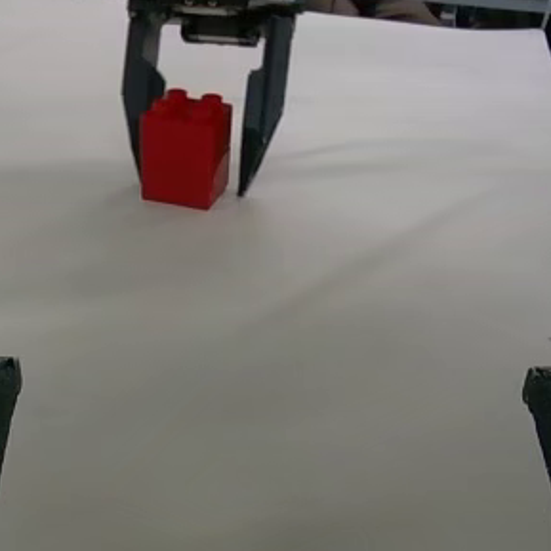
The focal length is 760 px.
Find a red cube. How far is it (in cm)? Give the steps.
Position in the image: (187, 134)
Edges: (181, 204), (187, 97)
Apparent size = sqrt((187 - 181)^2 + (204 - 97)^2) = 107 px
Real size: about 4.5 cm
Depth = focal length * real size / apparent size = 760 * 4.5 / 107 = 32.0 cm
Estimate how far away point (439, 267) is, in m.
0.300
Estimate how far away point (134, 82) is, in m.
0.337
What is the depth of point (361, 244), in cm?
31.3
